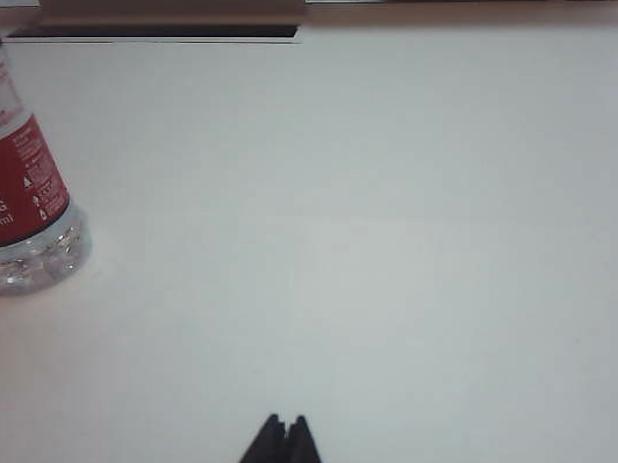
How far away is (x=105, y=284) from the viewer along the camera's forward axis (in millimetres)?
306

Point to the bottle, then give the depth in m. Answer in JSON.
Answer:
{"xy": [8, 194], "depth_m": 0.273}

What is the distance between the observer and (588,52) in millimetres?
521

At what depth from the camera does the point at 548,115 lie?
42.3 cm

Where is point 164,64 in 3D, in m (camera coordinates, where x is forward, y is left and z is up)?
(0.578, 0.154, 0.179)

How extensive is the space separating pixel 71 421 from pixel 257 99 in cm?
33.3

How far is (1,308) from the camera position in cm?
29.8

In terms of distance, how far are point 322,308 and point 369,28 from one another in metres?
0.453

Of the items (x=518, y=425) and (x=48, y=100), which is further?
(x=48, y=100)

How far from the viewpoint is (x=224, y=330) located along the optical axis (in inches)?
10.62

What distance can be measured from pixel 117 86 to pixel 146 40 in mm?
135

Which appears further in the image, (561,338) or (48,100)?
(48,100)

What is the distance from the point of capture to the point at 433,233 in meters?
0.317

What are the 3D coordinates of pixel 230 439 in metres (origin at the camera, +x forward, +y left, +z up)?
(0.221, 0.032, -0.086)

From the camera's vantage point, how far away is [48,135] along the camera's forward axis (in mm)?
465

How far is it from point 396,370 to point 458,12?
549mm

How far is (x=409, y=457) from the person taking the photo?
20.8 centimetres

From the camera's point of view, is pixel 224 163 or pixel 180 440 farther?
pixel 224 163
